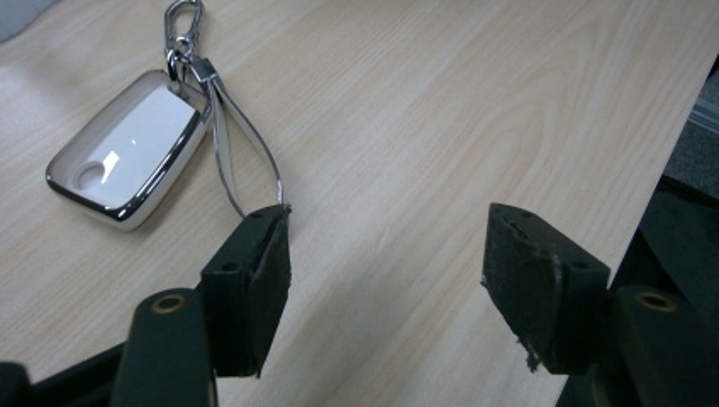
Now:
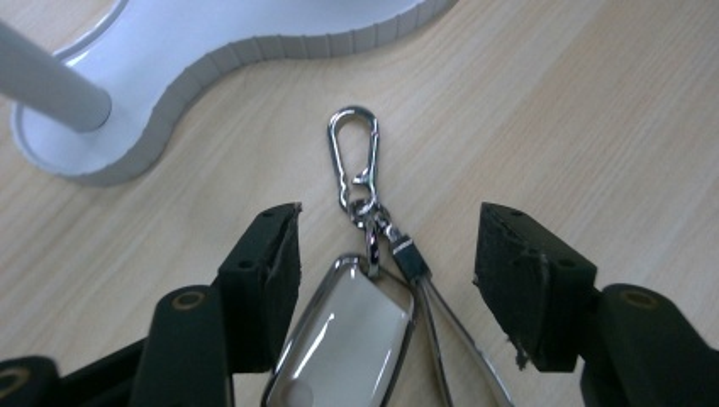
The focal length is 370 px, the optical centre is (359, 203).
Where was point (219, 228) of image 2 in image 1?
[60, 76]
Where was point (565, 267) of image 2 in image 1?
on the gripper
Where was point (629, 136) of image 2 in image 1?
[401, 21]
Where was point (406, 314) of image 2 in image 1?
[197, 111]
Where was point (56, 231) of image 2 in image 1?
out of view
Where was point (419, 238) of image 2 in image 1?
[228, 80]
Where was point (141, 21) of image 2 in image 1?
out of view
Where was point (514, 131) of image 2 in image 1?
[314, 18]
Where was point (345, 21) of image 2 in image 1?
out of view
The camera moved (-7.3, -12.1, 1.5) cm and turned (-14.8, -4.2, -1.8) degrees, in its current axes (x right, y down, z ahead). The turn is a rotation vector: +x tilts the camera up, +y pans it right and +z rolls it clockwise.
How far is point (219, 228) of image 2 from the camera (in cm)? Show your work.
Match in image 1: (60, 76)
Lens distortion: small
Corrected for the turn = (60, 76) rotated by (14.8, 4.2, 1.8) degrees = (72, -43)
Parallax in y = -43 - 228 = -271 px
Pixels from centre = -43 - 203 = -246 px
Depth = (focal length × move down - pixels from centre × move ahead) / parallax = (370 × (-12.1) - (-246) × 1.5) / (-271) = (-4477 - (-369)) / (-271) = -4108 / (-271) = 15.2 cm
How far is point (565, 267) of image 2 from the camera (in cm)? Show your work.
Match in image 1: it moves with the camera, so can't triangulate
Estimated depth ≈ 6.8 cm
